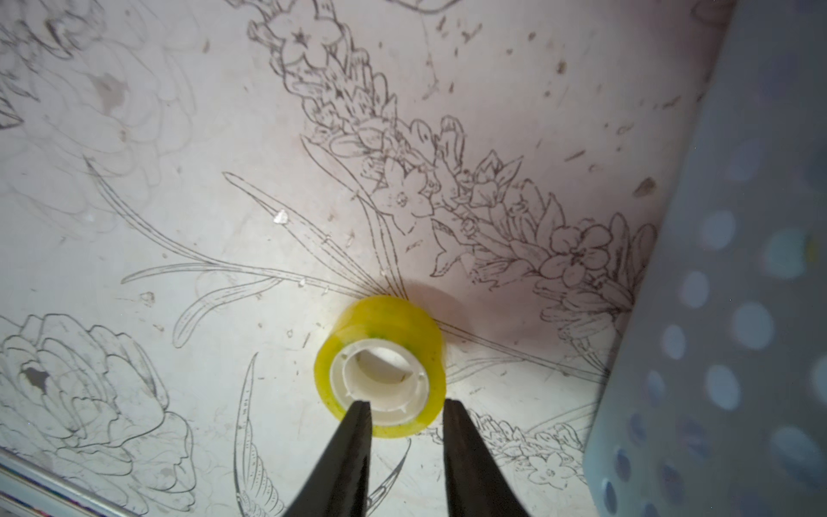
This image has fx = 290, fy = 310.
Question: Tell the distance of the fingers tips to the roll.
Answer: 30 millimetres

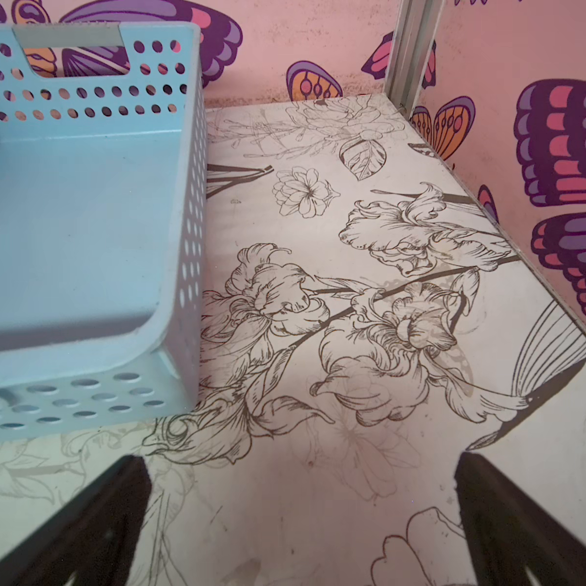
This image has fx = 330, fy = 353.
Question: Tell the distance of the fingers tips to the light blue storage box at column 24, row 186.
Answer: 323 millimetres

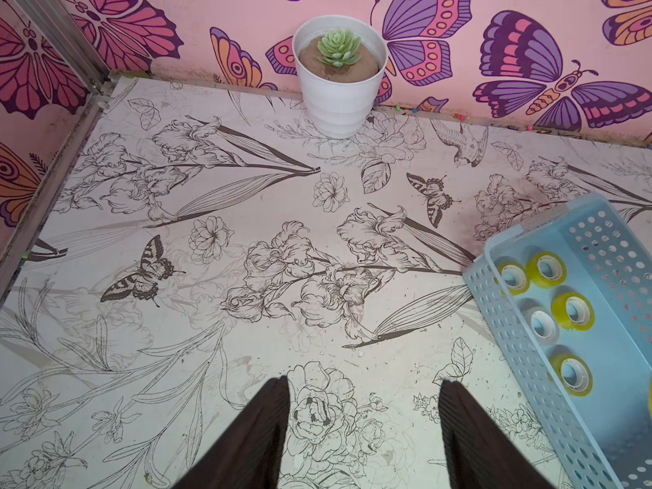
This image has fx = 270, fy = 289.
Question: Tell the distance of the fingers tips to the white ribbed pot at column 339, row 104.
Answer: 359 millimetres

